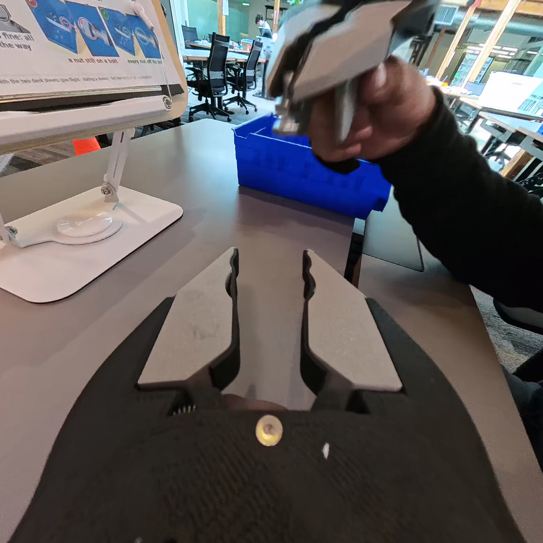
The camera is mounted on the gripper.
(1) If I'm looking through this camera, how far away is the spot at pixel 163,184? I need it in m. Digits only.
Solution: 0.435
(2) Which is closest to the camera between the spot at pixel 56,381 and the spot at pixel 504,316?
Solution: spot at pixel 56,381
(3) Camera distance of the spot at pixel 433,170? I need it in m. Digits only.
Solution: 0.230
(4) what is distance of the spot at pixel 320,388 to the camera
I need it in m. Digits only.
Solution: 0.072
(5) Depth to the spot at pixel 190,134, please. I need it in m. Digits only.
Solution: 0.669
